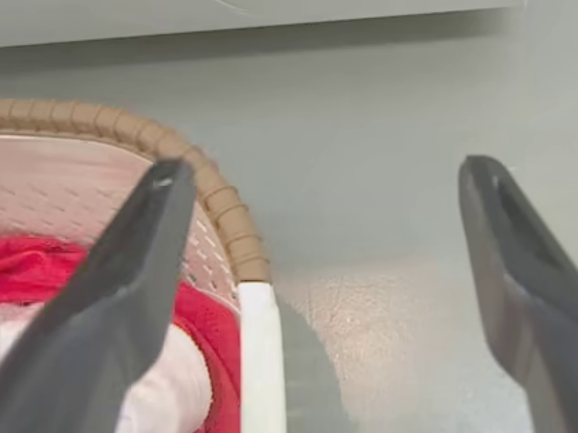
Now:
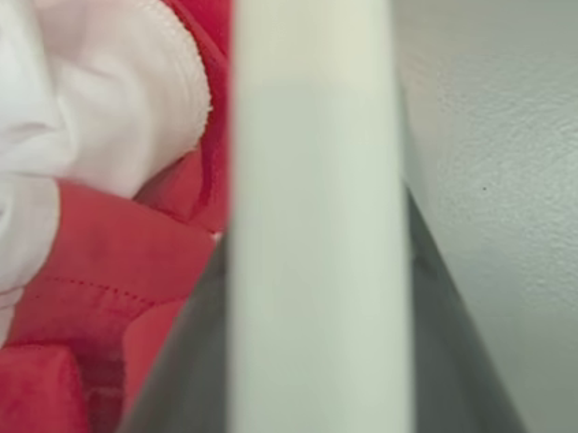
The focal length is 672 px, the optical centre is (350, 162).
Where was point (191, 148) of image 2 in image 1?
[199, 427]
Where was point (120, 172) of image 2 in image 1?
out of view
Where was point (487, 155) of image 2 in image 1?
[396, 422]
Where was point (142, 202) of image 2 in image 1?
out of view
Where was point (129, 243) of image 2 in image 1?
out of view
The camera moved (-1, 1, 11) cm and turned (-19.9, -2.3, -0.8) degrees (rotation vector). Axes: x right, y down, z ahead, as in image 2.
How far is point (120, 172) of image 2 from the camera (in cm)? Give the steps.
Match in image 1: out of view, so can't triangulate
Depth by eye ≈ 13.4 cm
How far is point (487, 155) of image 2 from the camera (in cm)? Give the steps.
Match in image 1: (396, 422)
Lens distortion: small
Without the rotation = (396, 422) rotated by (19.9, 2.3, 0.8) degrees = (418, 178)
Disparity in x = 418 − 487 = -69 px
Pixels from centre = 418 − 350 = 68 px
Depth = (focal length × move right − pixels from centre × move ahead) ÷ disparity = (672 × (-1) − 68 × 11) ÷ (-69) = (-672 − 748) ÷ (-69) = -1420 ÷ (-69) = 20.6 cm
